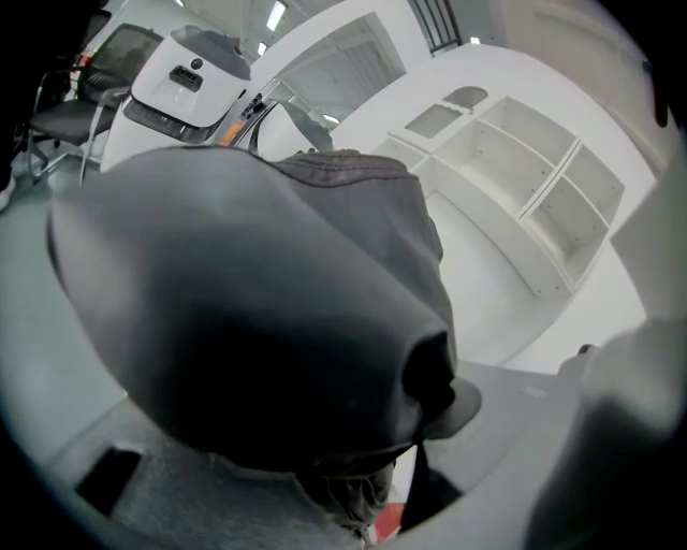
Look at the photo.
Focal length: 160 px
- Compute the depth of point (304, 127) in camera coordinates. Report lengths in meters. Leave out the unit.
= 0.733
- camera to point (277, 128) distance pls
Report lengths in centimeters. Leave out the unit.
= 70.0
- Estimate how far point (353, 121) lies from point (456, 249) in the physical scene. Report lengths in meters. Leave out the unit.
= 1.463
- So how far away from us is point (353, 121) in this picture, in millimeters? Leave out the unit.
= 1188
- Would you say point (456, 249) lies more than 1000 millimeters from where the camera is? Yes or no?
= no
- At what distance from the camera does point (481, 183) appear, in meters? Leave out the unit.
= 0.599
